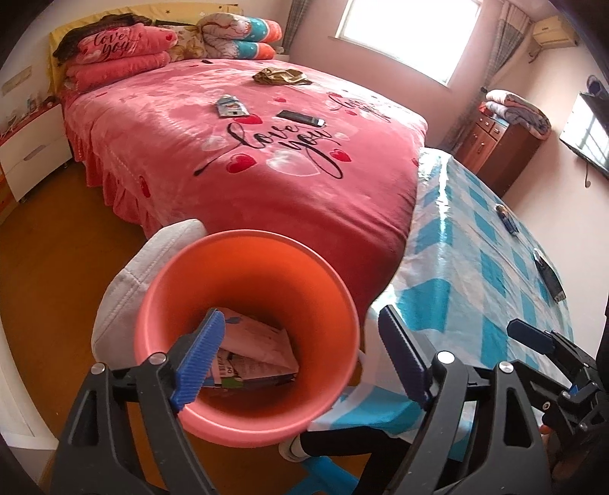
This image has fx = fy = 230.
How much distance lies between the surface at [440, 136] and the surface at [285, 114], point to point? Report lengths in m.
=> 2.419m
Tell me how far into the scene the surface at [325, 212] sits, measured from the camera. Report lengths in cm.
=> 34.9cm
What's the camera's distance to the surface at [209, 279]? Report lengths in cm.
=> 28.2cm
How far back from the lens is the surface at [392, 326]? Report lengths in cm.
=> 9.6cm
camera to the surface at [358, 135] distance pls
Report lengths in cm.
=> 62.9cm
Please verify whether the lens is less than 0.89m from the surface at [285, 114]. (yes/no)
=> yes
